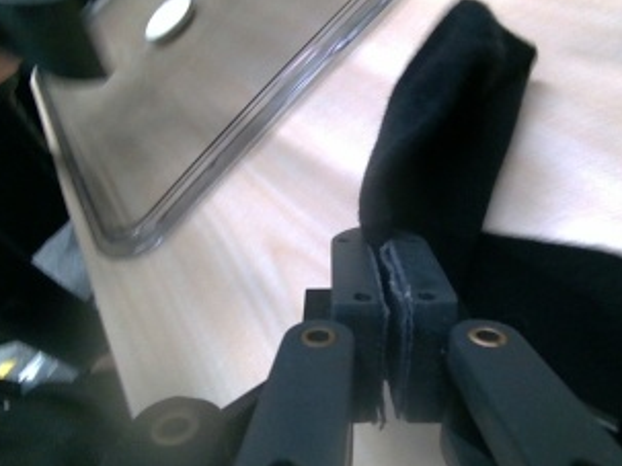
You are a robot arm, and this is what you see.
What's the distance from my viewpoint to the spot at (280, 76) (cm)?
19.4 centimetres
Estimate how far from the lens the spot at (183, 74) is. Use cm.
24.4 centimetres
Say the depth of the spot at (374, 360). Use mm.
77 millimetres
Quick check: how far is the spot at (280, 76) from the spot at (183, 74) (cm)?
7.6 centimetres
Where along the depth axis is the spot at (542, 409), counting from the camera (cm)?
5.2 centimetres
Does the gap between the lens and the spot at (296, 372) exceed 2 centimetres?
yes
